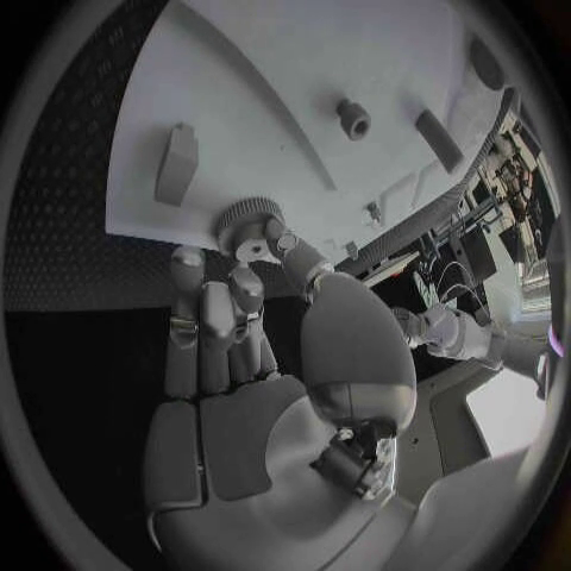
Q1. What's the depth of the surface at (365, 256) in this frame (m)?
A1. ~0.43 m

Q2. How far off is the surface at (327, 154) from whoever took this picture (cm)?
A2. ~8 cm

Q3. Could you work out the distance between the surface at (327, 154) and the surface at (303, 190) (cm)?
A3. ~4 cm

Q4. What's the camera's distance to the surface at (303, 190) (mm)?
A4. ~122 mm

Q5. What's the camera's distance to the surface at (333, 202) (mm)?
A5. ~150 mm

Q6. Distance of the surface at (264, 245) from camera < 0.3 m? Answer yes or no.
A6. yes

